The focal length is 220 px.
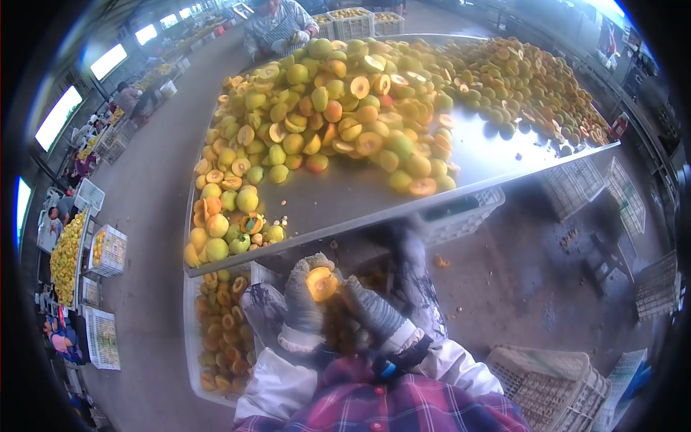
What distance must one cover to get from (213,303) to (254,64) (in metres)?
1.320

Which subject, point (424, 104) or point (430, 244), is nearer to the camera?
point (424, 104)

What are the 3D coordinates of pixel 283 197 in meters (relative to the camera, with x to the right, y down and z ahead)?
(-0.203, -0.072, 0.593)

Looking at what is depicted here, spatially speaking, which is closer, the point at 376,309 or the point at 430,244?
the point at 376,309

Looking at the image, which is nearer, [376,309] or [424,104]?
[376,309]

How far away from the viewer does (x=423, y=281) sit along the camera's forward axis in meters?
0.466

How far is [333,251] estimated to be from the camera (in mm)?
948

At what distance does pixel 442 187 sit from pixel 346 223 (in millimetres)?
247

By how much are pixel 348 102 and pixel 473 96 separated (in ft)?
1.629

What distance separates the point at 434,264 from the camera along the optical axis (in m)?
0.847

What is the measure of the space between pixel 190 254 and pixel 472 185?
755 mm

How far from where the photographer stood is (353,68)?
54.9cm

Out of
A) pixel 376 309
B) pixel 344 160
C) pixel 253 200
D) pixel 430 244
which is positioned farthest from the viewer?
pixel 430 244

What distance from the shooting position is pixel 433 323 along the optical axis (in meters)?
0.441

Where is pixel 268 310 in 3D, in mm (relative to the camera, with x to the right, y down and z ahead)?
(-188, 188, 425)

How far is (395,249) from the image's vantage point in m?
0.508

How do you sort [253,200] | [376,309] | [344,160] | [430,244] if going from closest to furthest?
[376,309], [253,200], [344,160], [430,244]

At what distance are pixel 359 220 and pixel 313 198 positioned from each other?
0.566 ft

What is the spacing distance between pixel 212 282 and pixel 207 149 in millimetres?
496

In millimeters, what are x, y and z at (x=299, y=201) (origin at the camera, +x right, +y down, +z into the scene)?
(-151, -57, 579)

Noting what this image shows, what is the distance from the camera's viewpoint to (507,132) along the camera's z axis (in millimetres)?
616

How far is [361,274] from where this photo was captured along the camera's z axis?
26.56 inches

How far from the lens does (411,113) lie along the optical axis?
0.575 metres
